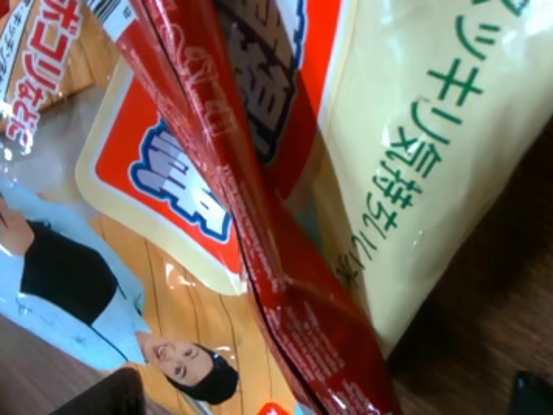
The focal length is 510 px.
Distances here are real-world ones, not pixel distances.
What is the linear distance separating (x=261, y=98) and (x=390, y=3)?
0.028m

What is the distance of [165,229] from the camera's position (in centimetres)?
11.0

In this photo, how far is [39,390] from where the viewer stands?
251 mm

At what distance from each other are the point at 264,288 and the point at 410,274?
0.025m

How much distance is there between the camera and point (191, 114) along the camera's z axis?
8.1 cm

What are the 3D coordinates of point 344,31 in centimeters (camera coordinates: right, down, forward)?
(1.0, -2.5, 7.2)

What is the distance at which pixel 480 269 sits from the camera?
0.106m

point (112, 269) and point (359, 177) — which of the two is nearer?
point (359, 177)

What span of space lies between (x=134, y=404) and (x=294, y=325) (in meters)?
0.033

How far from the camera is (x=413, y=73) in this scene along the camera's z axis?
67 millimetres

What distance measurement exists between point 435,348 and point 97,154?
89mm

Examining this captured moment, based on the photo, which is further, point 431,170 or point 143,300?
point 143,300

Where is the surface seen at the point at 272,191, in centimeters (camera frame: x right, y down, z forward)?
(0.0, -0.3, 8.8)

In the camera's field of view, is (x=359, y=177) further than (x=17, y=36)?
No

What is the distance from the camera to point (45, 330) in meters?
0.137

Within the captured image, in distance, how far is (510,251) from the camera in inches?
3.96

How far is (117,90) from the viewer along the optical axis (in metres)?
0.103

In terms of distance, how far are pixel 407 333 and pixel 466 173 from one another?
0.206ft

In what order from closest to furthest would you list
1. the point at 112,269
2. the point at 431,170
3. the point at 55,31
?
1. the point at 431,170
2. the point at 55,31
3. the point at 112,269

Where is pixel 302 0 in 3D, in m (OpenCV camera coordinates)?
(0.004, -0.030, 0.074)

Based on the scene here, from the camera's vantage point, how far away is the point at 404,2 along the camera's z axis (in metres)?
0.065

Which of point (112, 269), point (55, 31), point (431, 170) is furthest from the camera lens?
point (112, 269)
